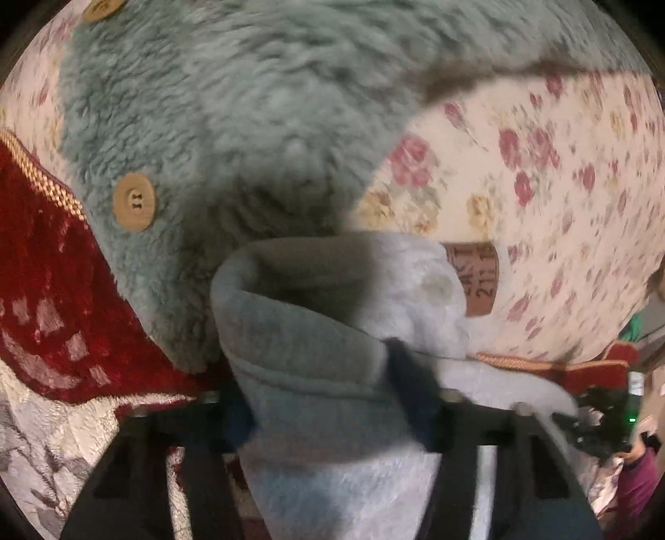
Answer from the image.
Farther one, the printed label at pixel x=482, y=278 or the pale grey pants at pixel x=315, y=344?
Answer: The printed label.
So which is further, the fuzzy grey-green garment at pixel x=233, y=108 or the spot at pixel x=321, y=161?
Answer: The spot at pixel x=321, y=161.
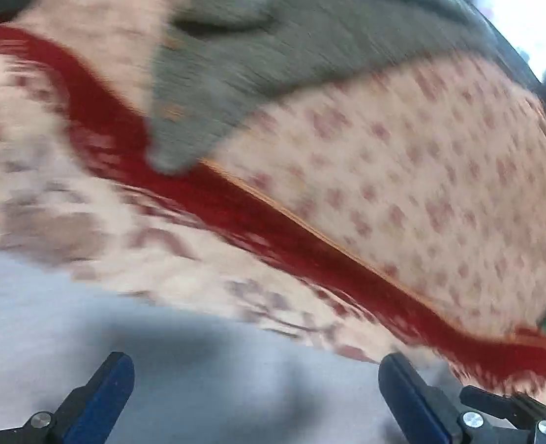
Farther one, the spot at pixel x=70, y=80 or the pink patterned cover at pixel x=407, y=172?
Answer: The pink patterned cover at pixel x=407, y=172.
So which is further, the grey garment at pixel x=284, y=45 or the spot at pixel x=357, y=346?
Answer: The grey garment at pixel x=284, y=45.
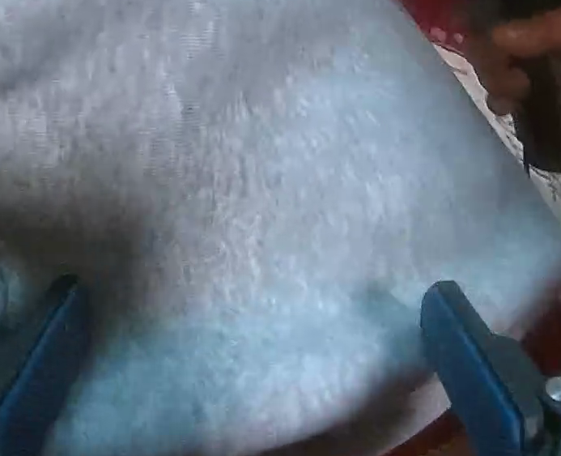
Farther one, the spot at pixel x=507, y=362 or the spot at pixel x=81, y=219?
Answer: The spot at pixel x=81, y=219.
So which is further, the spot at pixel x=400, y=453 or the spot at pixel x=76, y=367?
Answer: The spot at pixel x=400, y=453.
